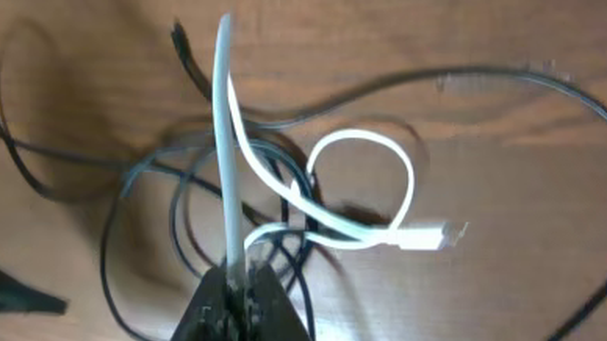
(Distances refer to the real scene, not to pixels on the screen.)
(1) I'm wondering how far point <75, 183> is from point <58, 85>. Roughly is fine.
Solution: approx. 90 millimeters
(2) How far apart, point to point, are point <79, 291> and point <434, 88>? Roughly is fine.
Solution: approx. 329 millimeters
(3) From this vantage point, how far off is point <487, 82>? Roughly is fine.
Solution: approx. 363 millimeters
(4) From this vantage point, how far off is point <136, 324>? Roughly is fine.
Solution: approx. 411 millimeters
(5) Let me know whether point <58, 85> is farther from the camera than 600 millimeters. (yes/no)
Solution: no
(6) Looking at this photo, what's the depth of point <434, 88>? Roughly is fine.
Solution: approx. 368 millimeters
